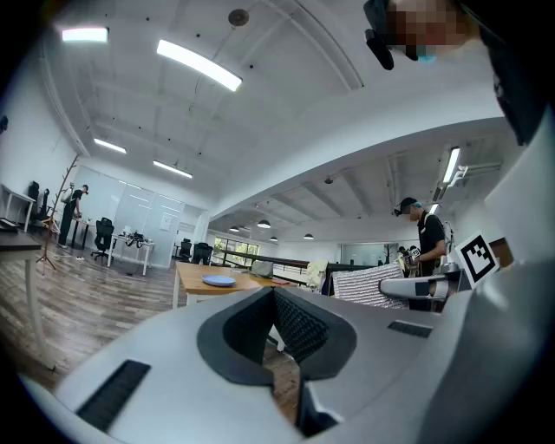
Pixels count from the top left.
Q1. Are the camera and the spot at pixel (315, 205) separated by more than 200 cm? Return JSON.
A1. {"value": true}

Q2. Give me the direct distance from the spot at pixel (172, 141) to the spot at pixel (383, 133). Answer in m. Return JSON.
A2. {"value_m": 4.751}

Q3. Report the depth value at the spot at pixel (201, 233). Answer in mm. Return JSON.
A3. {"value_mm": 4298}

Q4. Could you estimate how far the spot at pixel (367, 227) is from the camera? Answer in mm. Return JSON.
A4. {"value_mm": 5029}

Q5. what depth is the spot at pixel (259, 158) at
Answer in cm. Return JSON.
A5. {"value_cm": 285.8}

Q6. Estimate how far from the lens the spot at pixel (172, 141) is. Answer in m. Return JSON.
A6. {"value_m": 2.836}

